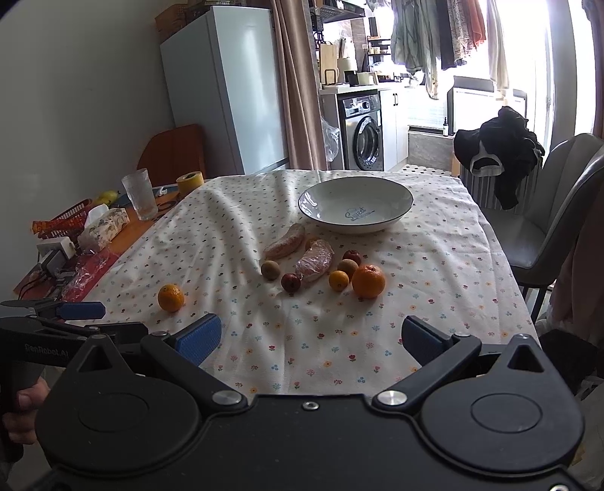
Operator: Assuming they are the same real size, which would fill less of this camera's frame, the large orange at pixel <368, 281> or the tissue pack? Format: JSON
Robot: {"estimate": "the tissue pack"}
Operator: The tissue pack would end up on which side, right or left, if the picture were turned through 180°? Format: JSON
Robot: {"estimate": "right"}
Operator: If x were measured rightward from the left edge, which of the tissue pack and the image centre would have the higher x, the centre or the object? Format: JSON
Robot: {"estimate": "the centre"}
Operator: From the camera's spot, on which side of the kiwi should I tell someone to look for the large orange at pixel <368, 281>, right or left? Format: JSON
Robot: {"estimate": "right"}
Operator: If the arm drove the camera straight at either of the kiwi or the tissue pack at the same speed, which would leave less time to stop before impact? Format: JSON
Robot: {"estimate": "the kiwi"}
